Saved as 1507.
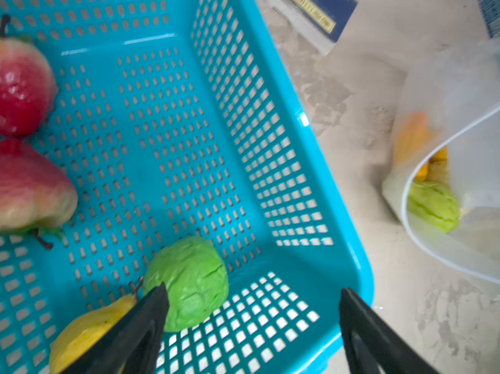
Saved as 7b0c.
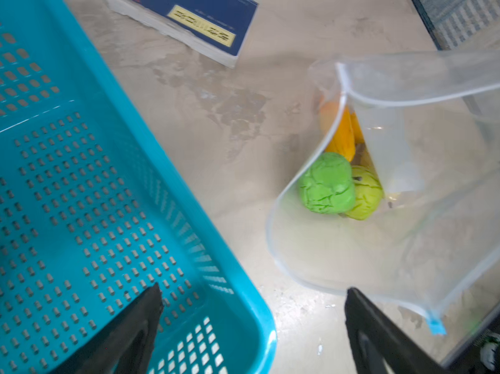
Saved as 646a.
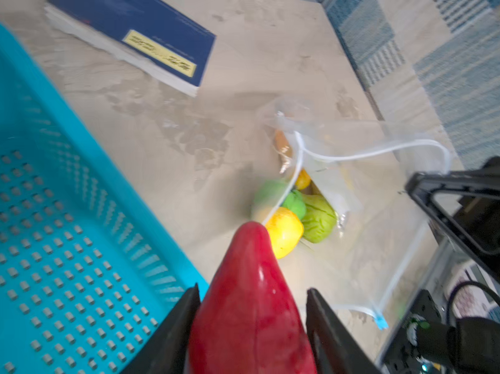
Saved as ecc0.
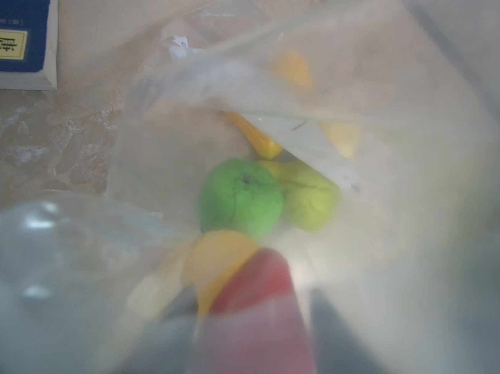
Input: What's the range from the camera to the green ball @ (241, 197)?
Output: 16.7 cm
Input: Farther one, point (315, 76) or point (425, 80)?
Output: point (425, 80)
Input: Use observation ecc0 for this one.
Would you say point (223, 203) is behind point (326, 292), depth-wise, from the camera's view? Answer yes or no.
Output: no
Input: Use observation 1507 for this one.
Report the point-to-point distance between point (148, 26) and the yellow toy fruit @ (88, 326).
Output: 27.3 cm
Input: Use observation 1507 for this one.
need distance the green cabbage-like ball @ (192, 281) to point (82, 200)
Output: 13.5 cm
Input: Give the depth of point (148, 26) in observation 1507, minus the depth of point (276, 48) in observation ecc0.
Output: -4.2 cm
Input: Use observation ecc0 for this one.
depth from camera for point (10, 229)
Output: 17.7 cm
